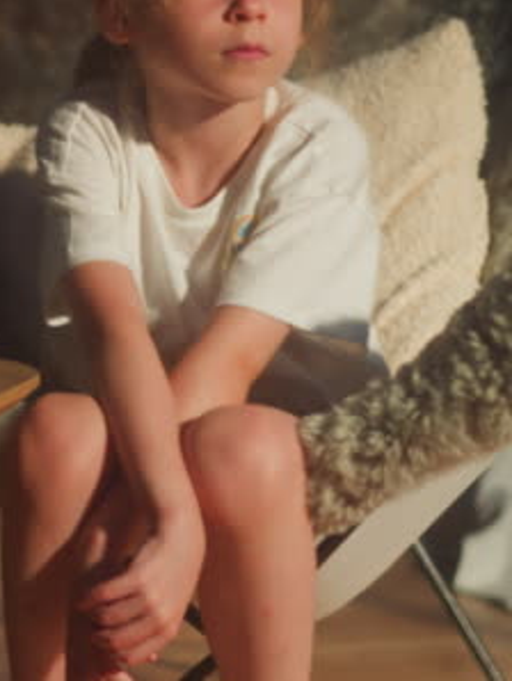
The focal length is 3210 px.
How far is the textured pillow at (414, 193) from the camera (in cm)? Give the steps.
Edges: (363, 57), (429, 341)
Actual span ≈ 22.9 cm
Span in the image = √((429 − 363)² + (341 − 57)²) = 292 px
Distance = focal length × actual span ÷ span in the image = 3210 × 22.9 ÷ 292 = 251.7 cm
